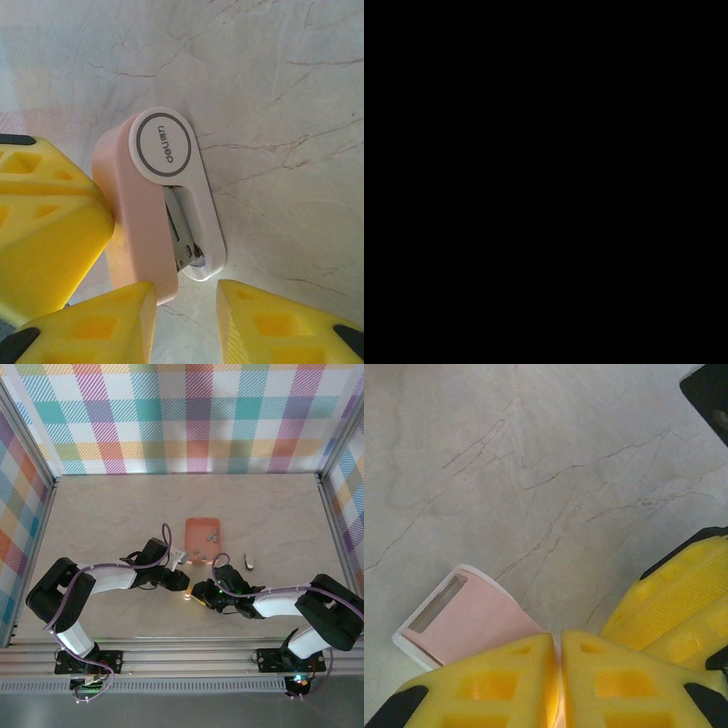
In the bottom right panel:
### depth from camera for the stapler at (470, 618)
I need it in millimetres.
88 millimeters

### Which way is the stapler at (470, 618), left or right of the gripper jaws?
left

### If I want the jaws centered on the stapler at (470, 618) vertically in the wrist view, how far up or down do I go? I need it in millimetres.
up by 10 millimeters

